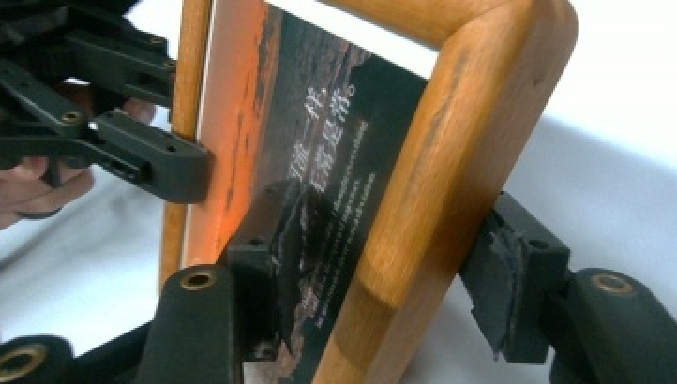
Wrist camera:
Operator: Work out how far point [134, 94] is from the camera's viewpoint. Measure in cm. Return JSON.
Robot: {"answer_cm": 18.4}
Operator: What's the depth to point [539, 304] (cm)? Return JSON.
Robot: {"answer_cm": 7.4}
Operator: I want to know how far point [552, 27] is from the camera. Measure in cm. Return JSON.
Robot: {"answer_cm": 6.4}
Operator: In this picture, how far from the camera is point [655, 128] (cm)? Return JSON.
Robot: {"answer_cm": 16.2}
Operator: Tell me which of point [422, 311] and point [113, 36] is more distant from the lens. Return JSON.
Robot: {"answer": "point [113, 36]"}
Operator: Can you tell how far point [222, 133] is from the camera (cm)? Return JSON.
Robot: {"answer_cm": 14.3}
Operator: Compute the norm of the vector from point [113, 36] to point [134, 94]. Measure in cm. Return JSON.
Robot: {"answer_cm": 3.1}
